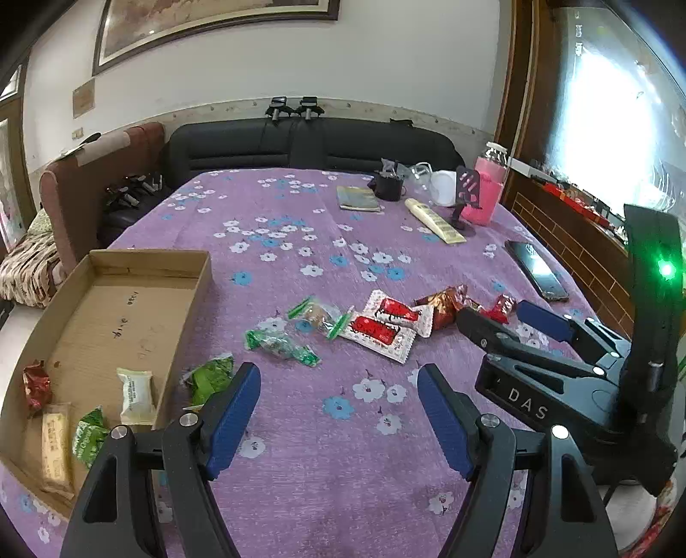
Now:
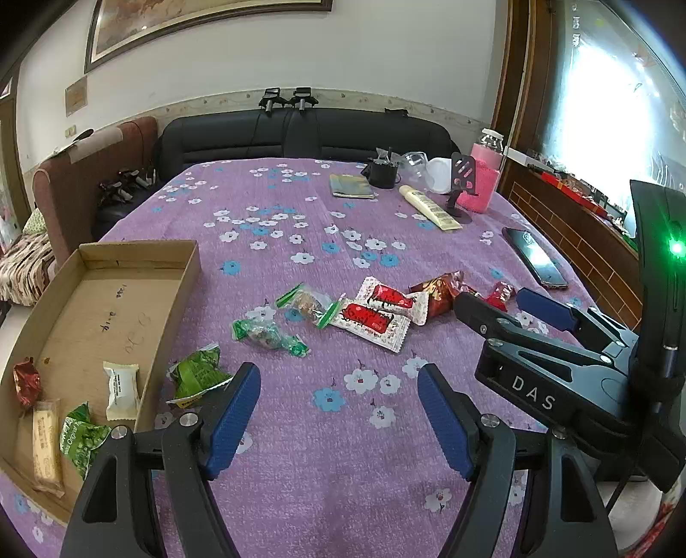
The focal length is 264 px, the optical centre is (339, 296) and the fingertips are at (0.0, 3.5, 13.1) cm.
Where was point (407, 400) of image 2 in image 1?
[412, 408]
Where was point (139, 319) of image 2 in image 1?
[152, 326]
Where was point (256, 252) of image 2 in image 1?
[266, 263]
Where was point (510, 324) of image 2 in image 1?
[509, 339]
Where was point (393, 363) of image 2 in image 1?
[399, 373]
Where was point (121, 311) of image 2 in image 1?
[133, 318]
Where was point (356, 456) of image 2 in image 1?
[363, 461]
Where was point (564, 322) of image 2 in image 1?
[562, 333]
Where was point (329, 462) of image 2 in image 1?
[339, 467]
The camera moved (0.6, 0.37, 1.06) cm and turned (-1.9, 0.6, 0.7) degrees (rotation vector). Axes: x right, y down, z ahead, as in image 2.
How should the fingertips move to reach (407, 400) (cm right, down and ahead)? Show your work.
Same point in image 1: (412, 408)
Lens distortion: small
With the camera's turn undone = (412, 408) rotated by (1.9, -0.6, -0.7) degrees = (409, 397)
Shift in y = 397 - 400 = -3 px, too small to triangulate
Estimated depth ~ 19.1 cm
Right of the camera ~ 5.4 cm
Down from the camera ~ 8.1 cm
From the fingertips = (right, down, depth) - fingertips = (5.4, 8.1, 19.1) - (0.0, 3.5, 13.1) = (5.4, 4.6, 6.0) cm
Between the fingers? no
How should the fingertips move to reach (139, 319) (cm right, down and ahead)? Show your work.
Same point in image 1: (152, 326)
Lens distortion: too large to triangulate
Estimated depth ~ 20.7 cm
Right of the camera ~ -19.8 cm
Down from the camera ~ 2.2 cm
From the fingertips = (right, down, depth) - fingertips = (-19.8, 2.2, 20.7) - (0.0, 3.5, 13.1) = (-19.8, -1.3, 7.6) cm
Between the fingers? no
